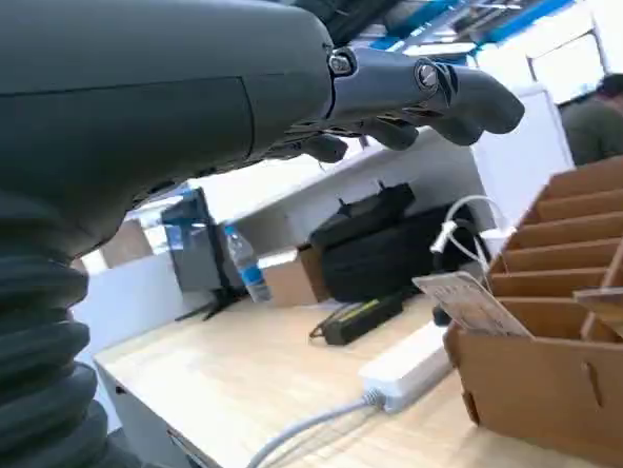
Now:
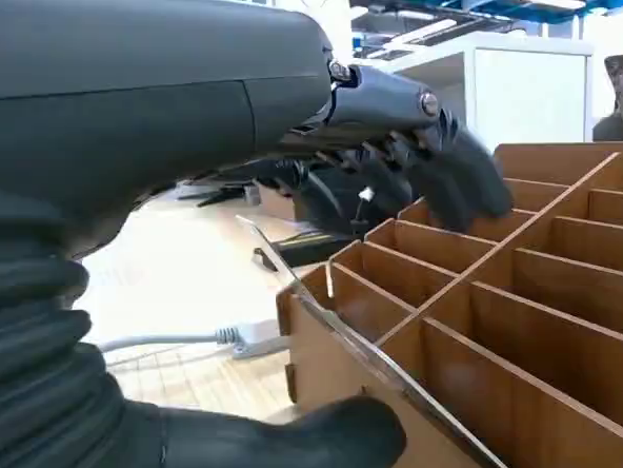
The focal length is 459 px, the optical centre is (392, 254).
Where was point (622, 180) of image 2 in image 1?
out of view
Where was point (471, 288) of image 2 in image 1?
out of view
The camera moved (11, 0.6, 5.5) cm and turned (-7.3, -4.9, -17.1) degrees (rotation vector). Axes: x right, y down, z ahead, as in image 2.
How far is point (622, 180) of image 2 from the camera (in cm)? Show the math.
Same point in image 1: out of view, so can't triangulate
Estimated depth ≈ 22.2 cm
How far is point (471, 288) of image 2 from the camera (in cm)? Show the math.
Same point in image 1: out of view, so can't triangulate
Estimated depth ≈ 18.1 cm
